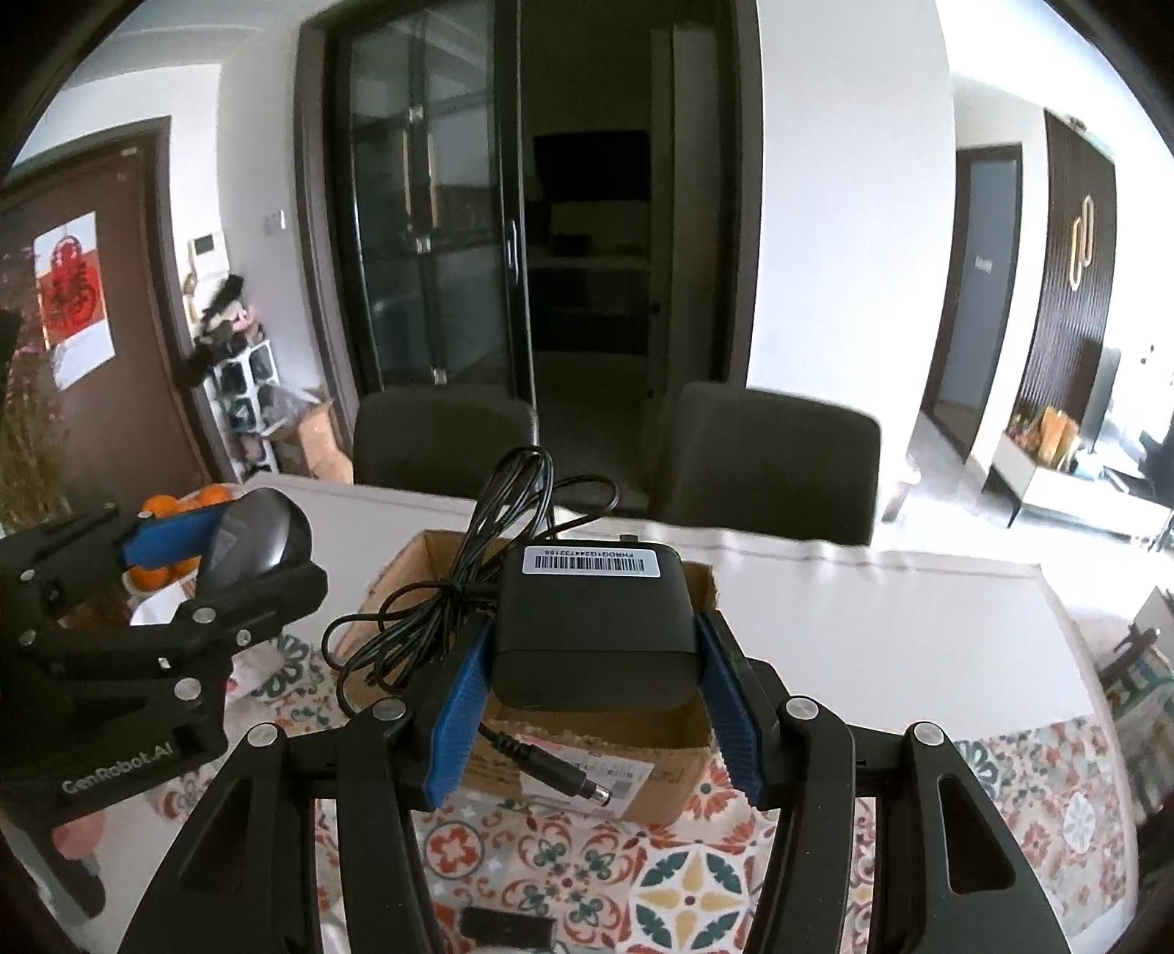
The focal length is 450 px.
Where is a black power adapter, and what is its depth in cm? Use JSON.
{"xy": [593, 630], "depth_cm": 10.4}
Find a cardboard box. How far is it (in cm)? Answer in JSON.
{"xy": [650, 756], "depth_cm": 20.2}
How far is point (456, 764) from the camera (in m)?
0.077
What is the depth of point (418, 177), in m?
1.152
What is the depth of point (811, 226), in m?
0.952
